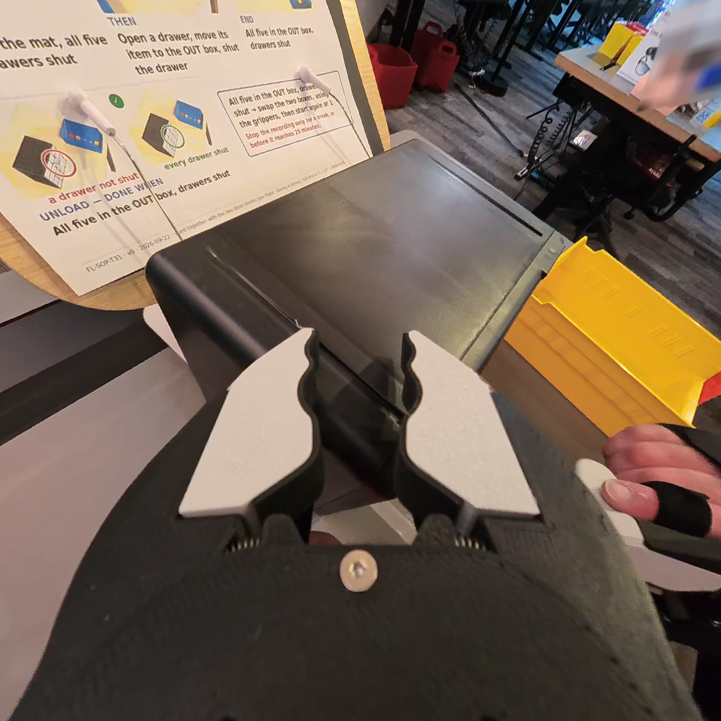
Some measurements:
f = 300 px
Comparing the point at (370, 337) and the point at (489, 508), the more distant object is the point at (370, 337).
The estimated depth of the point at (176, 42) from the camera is 18.7cm.
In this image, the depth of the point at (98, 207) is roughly 16.9cm.
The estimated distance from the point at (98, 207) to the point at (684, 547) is 34.8cm.
